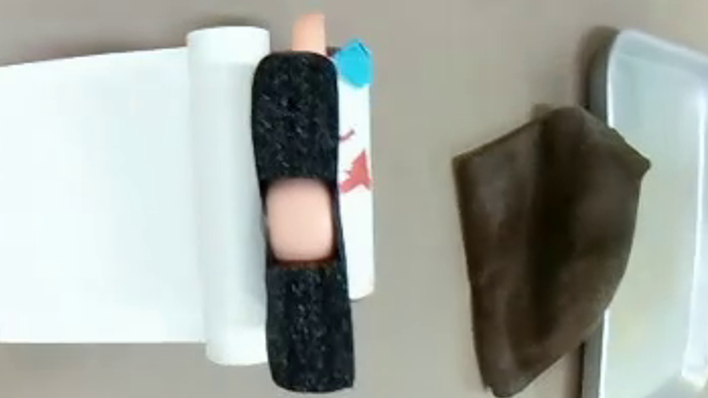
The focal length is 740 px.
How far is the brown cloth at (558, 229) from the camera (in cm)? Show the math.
Real size ~ 15.8 cm
Edges: (545, 116), (573, 348)
Size in pixels = sqrt((573 - 545)**2 + (348 - 116)**2) = 234 px
Distance = focal length * real size / size in pixels = 740 * 15.8 / 234 = 50.0 cm
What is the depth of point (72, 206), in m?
0.250
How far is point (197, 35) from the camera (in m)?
0.218
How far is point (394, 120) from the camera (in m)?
0.389
